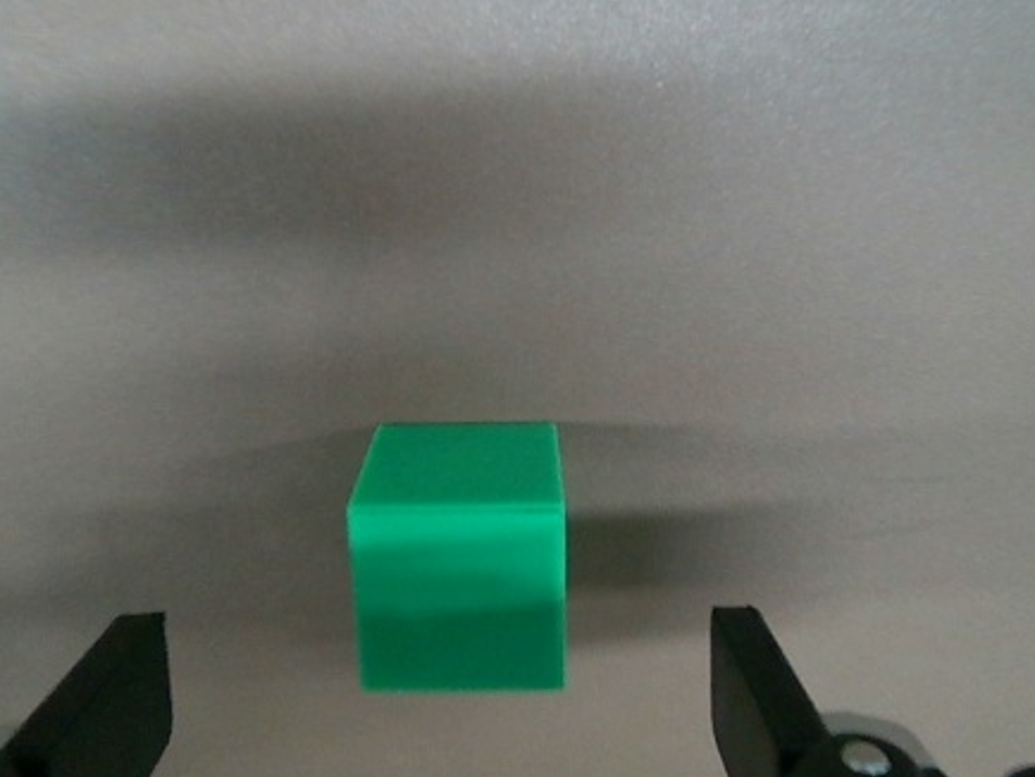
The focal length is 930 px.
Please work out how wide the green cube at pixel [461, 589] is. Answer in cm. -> approx. 3.5 centimetres
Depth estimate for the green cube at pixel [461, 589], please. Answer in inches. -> approx. 5.9 inches
